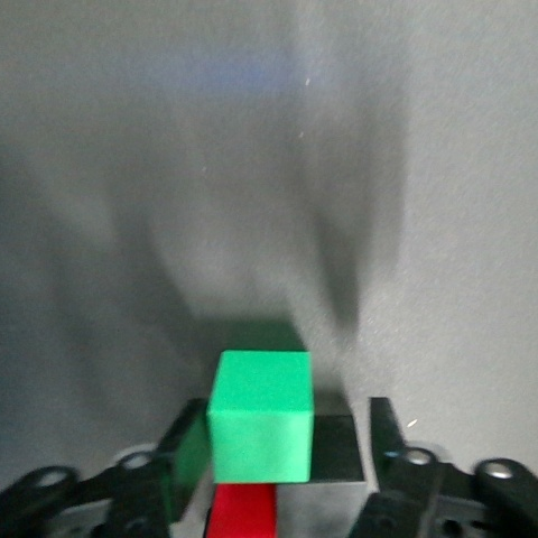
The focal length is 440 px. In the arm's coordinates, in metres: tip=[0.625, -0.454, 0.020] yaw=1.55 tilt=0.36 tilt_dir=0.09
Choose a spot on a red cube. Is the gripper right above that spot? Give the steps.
Red cube: at (244, 512)
Going straight down, the gripper lands at: (290, 438)
Offset right in the picture ≈ -0.015 m
Offset up in the picture ≈ -0.006 m
Picture right, in the arm's axes = (cos(yaw), sin(yaw)) = (cos(1.55), sin(1.55)) = (0.021, 1.000)
Picture up, in the arm's axes = (-sin(yaw), cos(yaw)) = (-1.000, 0.021)
Move = offset right × picture right + offset up × picture up = -0.015 × (0.021, 1.000) + (-0.006) × (-1.000, 0.021) = (0.006, -0.015) m
Target = tip + move = (0.625, -0.454) + (0.006, -0.015) = (0.631, -0.469) m
Distance to move = √(0.006² + (-0.015)²) = 0.016 m
Lined up (within 0.02 m)? 0.016 < 0.02, so yes
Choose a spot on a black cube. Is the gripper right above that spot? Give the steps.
Black cube: at (330, 448)
Going straight down, the gripper lands at: (290, 438)
Offset right in the picture ≈ 0.015 m
Offset up in the picture ≈ 0.001 m
Picture right, in the arm's axes = (cos(yaw), sin(yaw)) = (cos(1.55), sin(1.55)) = (0.021, 1.000)
Picture up, in the arm's axes = (-sin(yaw), cos(yaw)) = (-1.000, 0.021)
Move = offset right × picture right + offset up × picture up = 0.015 × (0.021, 1.000) + 0.001 × (-1.000, 0.021) = (-0.001, 0.015) m
Target = tip + move = (0.625, -0.454) + (-0.001, 0.015) = (0.624, -0.439) m
Distance to move = √((-0.001)² + 0.015²) = 0.015 m
Lined up (within 0.02 m)? 0.015 < 0.02, so yes
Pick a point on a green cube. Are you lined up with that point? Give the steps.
Green cube: at (261, 415)
Going straight down, the gripper lands at: (290, 438)
Offset right in the picture ≈ -0.007 m
Offset up in the picture ≈ 0.033 m
Picture right, in the arm's axes = (cos(yaw), sin(yaw)) = (cos(1.55), sin(1.55)) = (0.021, 1.000)
Picture up, in the arm's axes = (-sin(yaw), cos(yaw)) = (-1.000, 0.021)
Move = offset right × picture right + offset up × picture up = -0.007 × (0.021, 1.000) + 0.033 × (-1.000, 0.021) = (-0.033, -0.006) m
Target = tip + move = (0.625, -0.454) + (-0.033, -0.006) = (0.592, -0.460) m
Distance to move = √((-0.033)² + (-0.006)²) = 0.034 m
Lined up (within 0.02 m)? 0.034 ≥ 0.02, so no
